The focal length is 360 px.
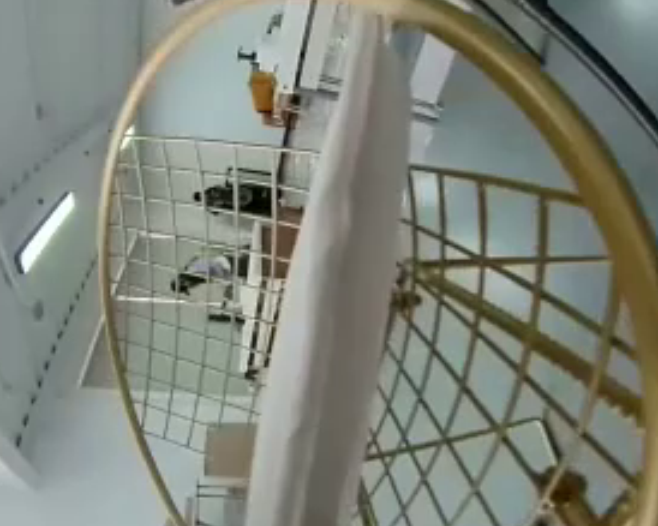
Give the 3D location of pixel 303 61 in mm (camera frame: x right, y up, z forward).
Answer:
(-57, 553, 976)

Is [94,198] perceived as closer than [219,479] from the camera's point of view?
No

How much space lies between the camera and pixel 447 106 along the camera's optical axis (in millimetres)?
1332

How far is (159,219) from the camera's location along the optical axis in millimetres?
6197

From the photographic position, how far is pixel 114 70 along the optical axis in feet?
15.698

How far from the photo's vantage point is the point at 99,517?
2301 millimetres

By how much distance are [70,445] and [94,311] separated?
201.6 cm

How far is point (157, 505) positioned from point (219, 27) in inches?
260.67

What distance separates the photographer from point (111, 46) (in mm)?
4529

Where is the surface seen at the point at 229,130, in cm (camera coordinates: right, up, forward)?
(-173.4, 244.1, 648.4)

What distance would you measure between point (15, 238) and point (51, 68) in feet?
6.052

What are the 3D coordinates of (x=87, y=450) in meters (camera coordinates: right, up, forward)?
(-2.388, -1.757, 2.766)

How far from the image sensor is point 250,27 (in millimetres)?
5493

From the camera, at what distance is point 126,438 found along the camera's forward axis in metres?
3.018

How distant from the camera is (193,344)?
171.97 inches

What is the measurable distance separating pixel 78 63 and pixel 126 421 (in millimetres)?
4189

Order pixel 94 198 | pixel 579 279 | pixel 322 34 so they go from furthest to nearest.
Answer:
pixel 94 198 > pixel 322 34 > pixel 579 279

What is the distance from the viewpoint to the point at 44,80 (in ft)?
9.739

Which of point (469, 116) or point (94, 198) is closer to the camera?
point (469, 116)

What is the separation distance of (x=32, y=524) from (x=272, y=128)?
676.9 cm

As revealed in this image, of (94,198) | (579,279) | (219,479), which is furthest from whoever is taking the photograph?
(94,198)

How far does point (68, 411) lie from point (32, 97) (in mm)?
3222

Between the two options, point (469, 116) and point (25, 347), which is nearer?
point (469, 116)
